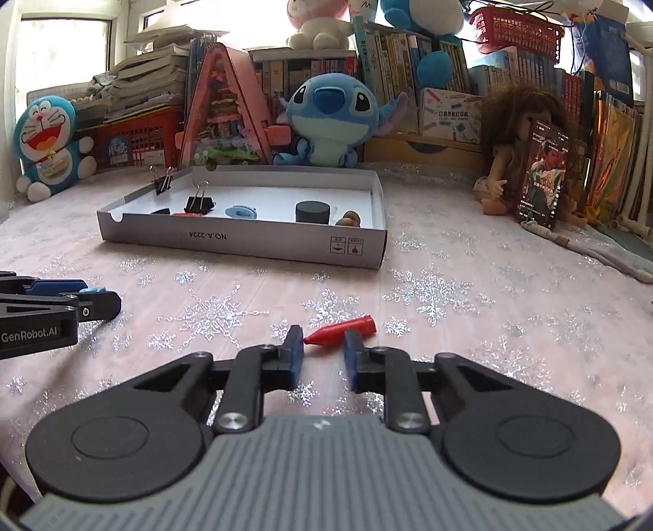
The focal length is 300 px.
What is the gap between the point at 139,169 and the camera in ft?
1.857

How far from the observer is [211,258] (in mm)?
256

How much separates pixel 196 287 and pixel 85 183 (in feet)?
1.872

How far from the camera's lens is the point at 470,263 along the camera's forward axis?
0.881 ft

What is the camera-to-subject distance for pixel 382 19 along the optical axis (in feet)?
1.606

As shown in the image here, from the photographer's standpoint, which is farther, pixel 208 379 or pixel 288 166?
pixel 288 166

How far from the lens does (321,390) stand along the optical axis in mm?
148

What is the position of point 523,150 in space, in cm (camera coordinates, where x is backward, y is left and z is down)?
(-39.9, -33.0, -18.1)

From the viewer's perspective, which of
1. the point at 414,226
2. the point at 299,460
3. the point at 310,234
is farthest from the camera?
the point at 414,226

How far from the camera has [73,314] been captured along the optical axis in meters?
0.117

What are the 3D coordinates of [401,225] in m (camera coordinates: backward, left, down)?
(-0.341, -0.090, -0.040)

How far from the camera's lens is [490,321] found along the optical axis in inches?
7.67

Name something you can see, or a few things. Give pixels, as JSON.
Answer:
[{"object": "glossy red plastic cap", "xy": [343, 329]}]

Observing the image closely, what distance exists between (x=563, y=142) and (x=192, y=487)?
55.0cm

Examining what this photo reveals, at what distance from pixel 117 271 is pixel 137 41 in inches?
24.00

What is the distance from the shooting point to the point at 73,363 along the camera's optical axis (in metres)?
0.136

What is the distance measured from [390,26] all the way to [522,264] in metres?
0.538

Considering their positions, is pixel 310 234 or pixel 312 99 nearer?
pixel 310 234
